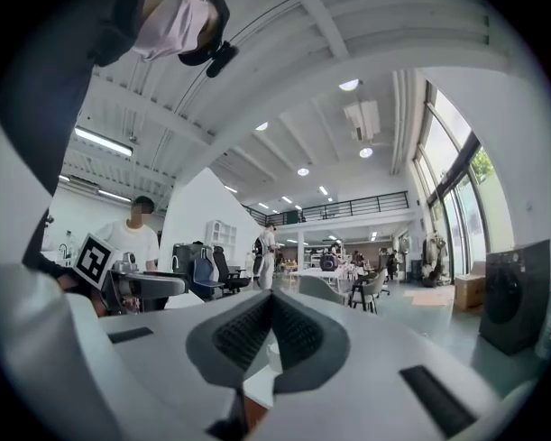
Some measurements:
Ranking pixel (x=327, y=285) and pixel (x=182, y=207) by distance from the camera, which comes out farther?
Pixel (x=182, y=207)

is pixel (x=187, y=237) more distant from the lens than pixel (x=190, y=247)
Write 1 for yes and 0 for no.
1

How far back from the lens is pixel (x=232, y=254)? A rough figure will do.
426 cm

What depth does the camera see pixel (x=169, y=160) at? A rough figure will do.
221 cm

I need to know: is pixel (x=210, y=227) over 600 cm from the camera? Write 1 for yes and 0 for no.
0

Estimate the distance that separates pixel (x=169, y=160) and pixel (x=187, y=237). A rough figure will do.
173 cm

